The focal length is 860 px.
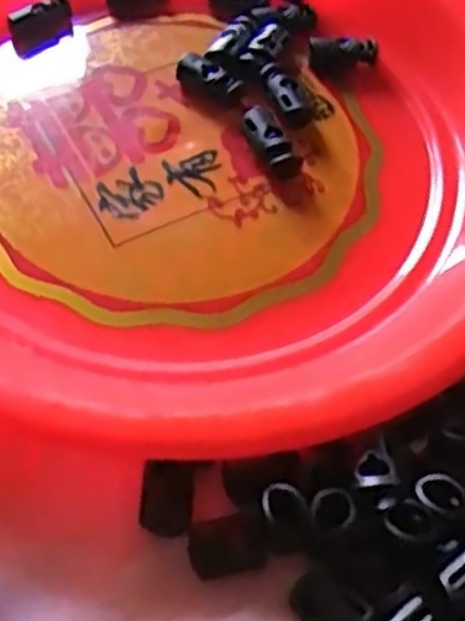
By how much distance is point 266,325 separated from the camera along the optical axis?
0.281m

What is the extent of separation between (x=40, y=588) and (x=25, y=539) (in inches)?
0.50

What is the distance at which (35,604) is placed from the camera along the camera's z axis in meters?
0.229

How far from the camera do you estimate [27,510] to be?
23.5 centimetres

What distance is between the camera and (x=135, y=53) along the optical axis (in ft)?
1.136

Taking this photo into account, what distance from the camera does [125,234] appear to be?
0.295m

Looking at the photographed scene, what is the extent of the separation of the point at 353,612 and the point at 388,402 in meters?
0.053

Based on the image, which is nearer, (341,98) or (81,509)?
(81,509)

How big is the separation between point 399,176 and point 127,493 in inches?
6.04

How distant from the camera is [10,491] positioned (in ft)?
0.767

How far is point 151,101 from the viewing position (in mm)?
327

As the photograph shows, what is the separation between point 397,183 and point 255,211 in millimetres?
54

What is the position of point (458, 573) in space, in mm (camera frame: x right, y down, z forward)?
(54, 63, 224)

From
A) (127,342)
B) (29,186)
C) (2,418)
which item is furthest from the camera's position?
(29,186)

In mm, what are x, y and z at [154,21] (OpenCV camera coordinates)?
(-33, -125, 362)

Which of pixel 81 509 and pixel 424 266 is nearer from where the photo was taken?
pixel 81 509

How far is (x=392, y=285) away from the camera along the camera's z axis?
0.291m

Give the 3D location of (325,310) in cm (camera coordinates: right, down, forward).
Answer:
(3.0, 0.0, 28.5)

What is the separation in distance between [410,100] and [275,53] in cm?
5.5

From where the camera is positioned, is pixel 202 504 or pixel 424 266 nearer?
pixel 202 504

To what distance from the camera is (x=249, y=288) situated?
0.941 ft

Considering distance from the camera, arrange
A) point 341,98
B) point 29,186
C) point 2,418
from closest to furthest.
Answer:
point 2,418 < point 29,186 < point 341,98
